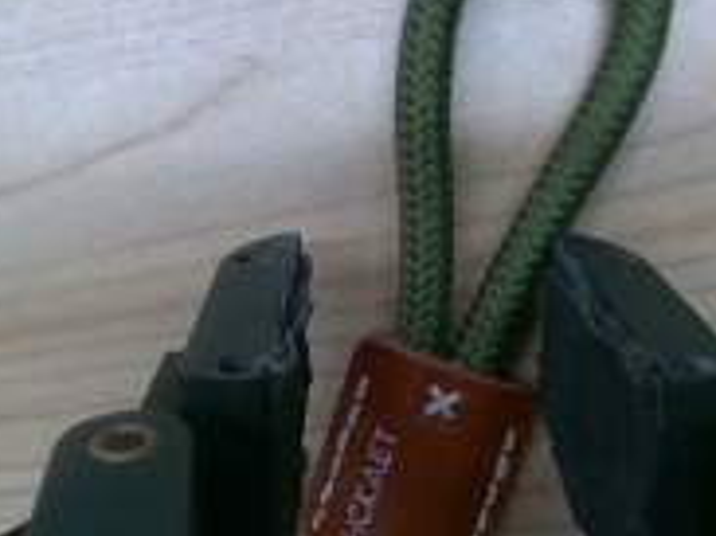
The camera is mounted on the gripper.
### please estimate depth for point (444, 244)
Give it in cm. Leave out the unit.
9.4

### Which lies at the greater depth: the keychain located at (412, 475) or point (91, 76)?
point (91, 76)

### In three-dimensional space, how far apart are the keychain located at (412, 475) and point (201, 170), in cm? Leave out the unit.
5.1

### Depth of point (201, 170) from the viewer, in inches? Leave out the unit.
4.6

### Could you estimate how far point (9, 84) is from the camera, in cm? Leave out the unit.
11.6

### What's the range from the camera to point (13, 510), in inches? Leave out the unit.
4.9

